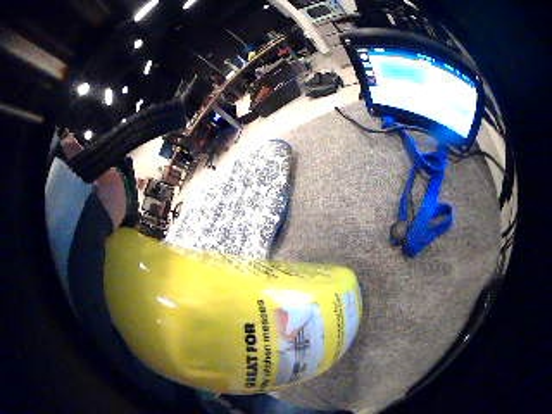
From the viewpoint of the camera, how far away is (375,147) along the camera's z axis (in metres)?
0.11

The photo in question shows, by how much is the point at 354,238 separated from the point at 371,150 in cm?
9.1

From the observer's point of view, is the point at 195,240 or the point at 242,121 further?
the point at 242,121

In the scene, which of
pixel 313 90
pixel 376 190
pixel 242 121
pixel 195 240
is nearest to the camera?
pixel 376 190

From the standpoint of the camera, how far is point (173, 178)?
351.4cm

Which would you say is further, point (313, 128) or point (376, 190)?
point (313, 128)

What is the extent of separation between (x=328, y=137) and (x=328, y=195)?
0.08 meters

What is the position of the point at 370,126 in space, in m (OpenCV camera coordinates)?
(0.105, -0.085, 0.120)

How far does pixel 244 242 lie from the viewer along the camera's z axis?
0.17 meters

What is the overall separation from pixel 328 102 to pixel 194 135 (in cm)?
203.3

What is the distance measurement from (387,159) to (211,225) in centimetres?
25.7

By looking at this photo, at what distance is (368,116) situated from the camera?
124mm

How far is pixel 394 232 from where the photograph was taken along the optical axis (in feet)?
0.23

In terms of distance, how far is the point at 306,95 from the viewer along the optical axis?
1.10 m

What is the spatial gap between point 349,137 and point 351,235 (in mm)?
112

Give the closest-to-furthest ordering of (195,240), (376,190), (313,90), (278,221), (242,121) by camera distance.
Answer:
(376,190), (278,221), (195,240), (313,90), (242,121)

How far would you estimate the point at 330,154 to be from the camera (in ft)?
0.47

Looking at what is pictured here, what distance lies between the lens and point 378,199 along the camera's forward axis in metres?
0.10

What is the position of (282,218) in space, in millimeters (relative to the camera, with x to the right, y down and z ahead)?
(2, 21, 145)

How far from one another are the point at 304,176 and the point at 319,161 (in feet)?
0.09

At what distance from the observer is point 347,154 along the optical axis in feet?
0.42

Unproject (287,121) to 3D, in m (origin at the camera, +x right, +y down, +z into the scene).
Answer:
(0.075, -0.825, 1.247)
